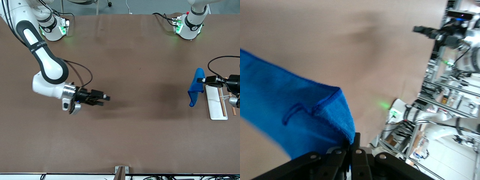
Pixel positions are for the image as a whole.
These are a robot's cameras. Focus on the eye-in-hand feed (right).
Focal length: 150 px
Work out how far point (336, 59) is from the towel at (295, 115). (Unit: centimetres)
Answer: My estimate is 42.0 cm.
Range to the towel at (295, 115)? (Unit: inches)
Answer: 6.2 in.
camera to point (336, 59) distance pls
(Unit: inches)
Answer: That's 21.7 in.
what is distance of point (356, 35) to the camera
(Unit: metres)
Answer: About 0.587 m.
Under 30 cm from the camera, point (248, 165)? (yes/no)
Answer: no
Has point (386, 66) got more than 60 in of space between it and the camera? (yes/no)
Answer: no
